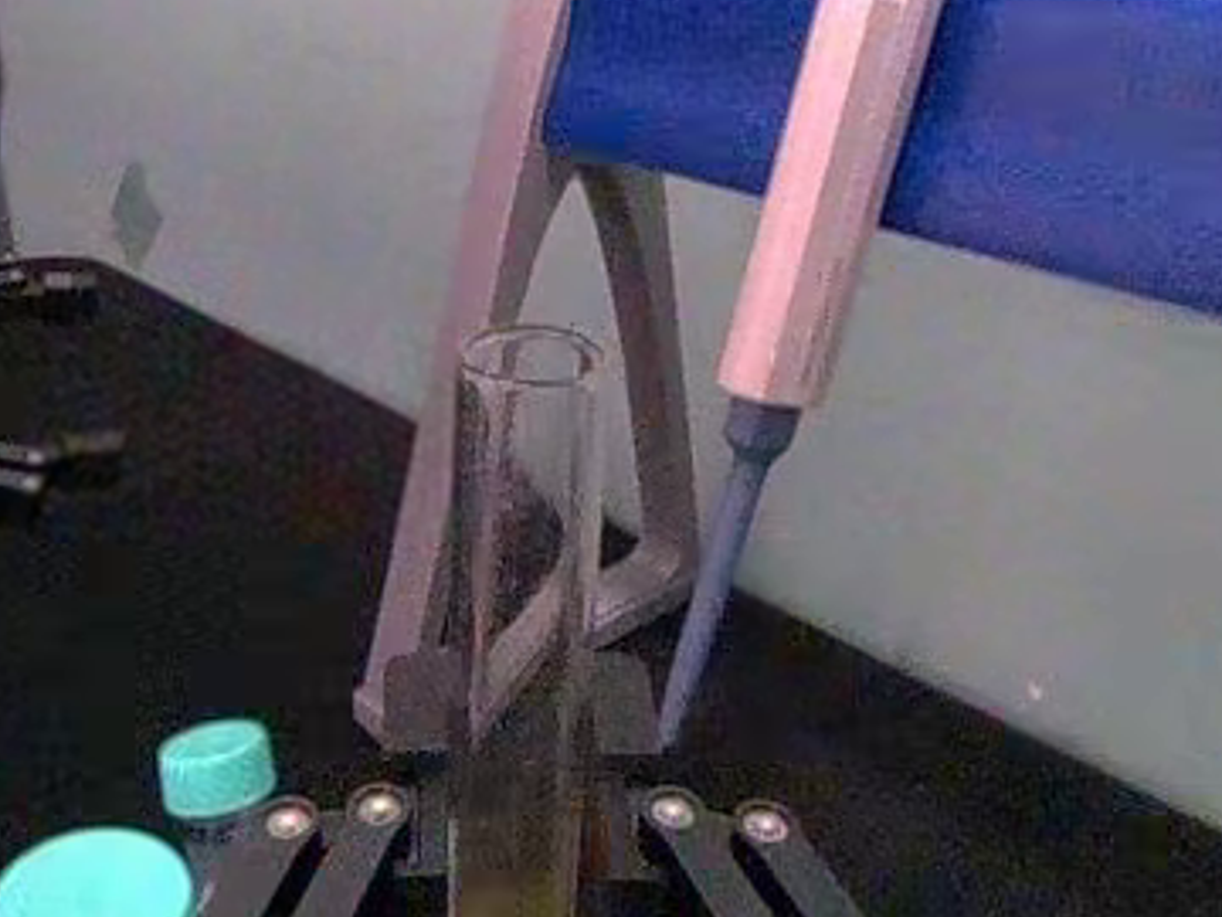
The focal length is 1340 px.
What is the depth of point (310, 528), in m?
0.594
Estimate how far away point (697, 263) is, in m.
0.542
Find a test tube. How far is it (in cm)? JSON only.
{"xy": [517, 450], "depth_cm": 13.1}
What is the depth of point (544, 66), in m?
0.414
